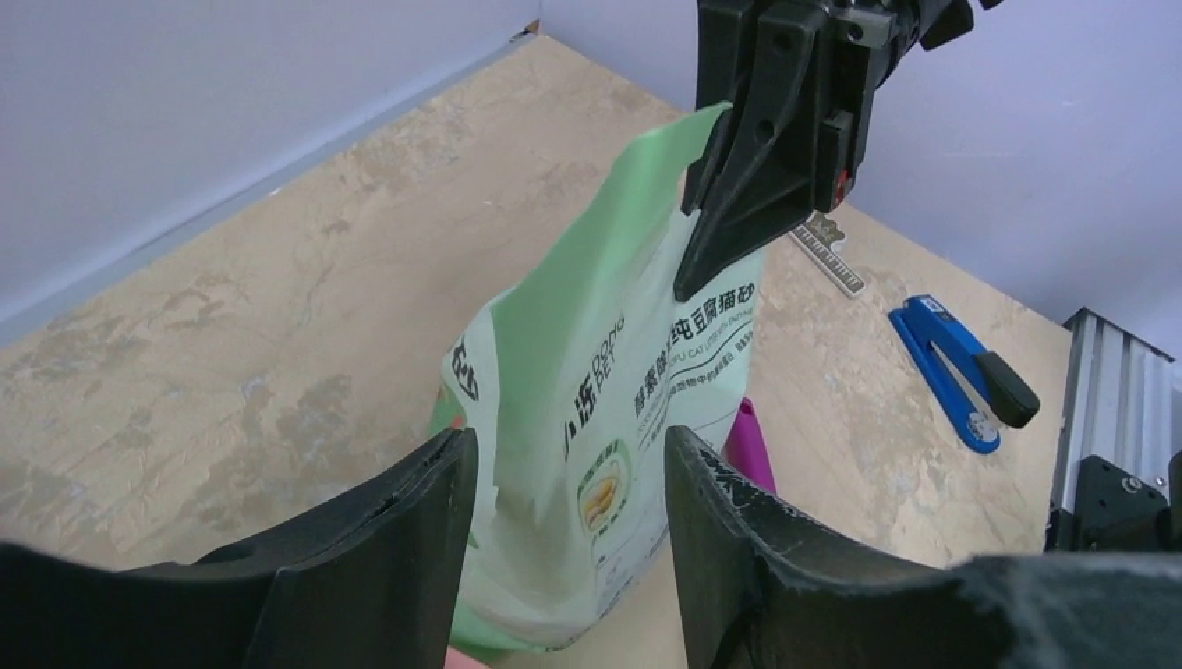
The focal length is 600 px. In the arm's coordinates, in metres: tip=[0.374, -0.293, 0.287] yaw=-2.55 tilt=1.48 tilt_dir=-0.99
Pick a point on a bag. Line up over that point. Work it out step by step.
Bag: pixel (572, 466)
Spot straight below the gripper: (544, 521)
Gap right in the picture ~ 0.007 m
Gap up in the picture ~ 0.016 m
Picture right, in the arm's axes = (cos(yaw), sin(yaw)) = (cos(-2.55), sin(-2.55)) = (-0.830, -0.558)
Picture up, in the arm's axes = (-sin(yaw), cos(yaw)) = (0.558, -0.830)
Move = gap right * picture right + gap up * picture up = 0.007 * (-0.830, -0.558) + 0.016 * (0.558, -0.830) = (0.003, -0.017) m
Goal = tip + move = (0.374, -0.293) + (0.003, -0.017) = (0.377, -0.310) m
Length of the move = sqrt(0.003**2 + (-0.017)**2) = 0.017 m
Already lined up (within 0.02 m)? 0.017 < 0.02, so yes
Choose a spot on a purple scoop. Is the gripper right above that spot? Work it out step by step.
Purple scoop: pixel (745, 452)
Spot straight below the gripper: (544, 521)
Gap right in the picture ~ 0.160 m
Gap up in the picture ~ 0.130 m
Picture right, in the arm's axes = (cos(yaw), sin(yaw)) = (cos(-2.55), sin(-2.55)) = (-0.830, -0.558)
Picture up, in the arm's axes = (-sin(yaw), cos(yaw)) = (0.558, -0.830)
Move = gap right * picture right + gap up * picture up = 0.160 * (-0.830, -0.558) + 0.130 * (0.558, -0.830) = (-0.060, -0.197) m
Goal = tip + move = (0.374, -0.293) + (-0.060, -0.197) = (0.314, -0.490) m
Length of the move = sqrt((-0.060)**2 + (-0.197)**2) = 0.206 m
Lined up (within 0.02 m)? 0.206 >= 0.02, so no
